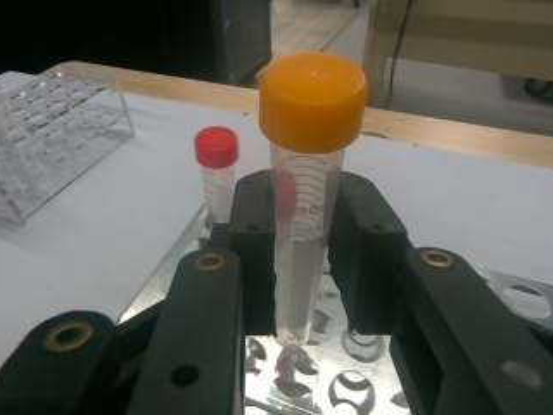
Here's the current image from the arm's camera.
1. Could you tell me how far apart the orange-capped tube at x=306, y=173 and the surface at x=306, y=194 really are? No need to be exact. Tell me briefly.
Straight line: 6mm.
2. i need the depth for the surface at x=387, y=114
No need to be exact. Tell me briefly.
Roughly 492mm.
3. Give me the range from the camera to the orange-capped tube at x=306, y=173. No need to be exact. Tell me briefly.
Close to 74mm.
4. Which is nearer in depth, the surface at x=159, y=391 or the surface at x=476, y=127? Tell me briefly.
Should be the surface at x=159, y=391.
